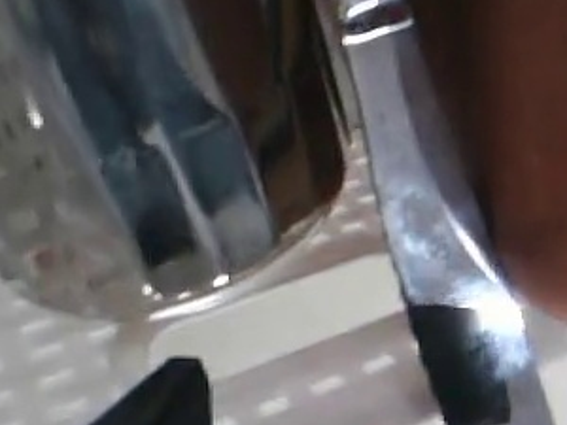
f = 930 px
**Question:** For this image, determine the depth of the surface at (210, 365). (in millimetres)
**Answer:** 247 mm

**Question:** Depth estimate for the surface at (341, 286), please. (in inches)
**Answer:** 10 in

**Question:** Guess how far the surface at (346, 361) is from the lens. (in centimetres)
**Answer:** 16 cm

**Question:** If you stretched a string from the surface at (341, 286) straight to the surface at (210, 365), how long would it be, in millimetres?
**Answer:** 41 mm

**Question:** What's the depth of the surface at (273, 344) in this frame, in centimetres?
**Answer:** 25 cm

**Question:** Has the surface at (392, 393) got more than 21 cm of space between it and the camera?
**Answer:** no

